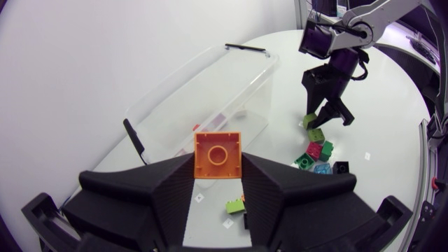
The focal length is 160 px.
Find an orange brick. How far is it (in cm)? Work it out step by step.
Position in the image: (218, 154)
Edges: (217, 131), (217, 178)
Size in the image = 178 - 131 = 47 px
Physical size ≈ 3.2 cm
Distance = focal length × physical size / size in the image = 160 × 3.2 / 47 = 10.9 cm
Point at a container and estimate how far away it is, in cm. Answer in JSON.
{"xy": [175, 91], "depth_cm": 34.1}
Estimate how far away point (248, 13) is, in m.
0.732
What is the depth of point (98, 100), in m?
0.410
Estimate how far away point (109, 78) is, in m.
0.416
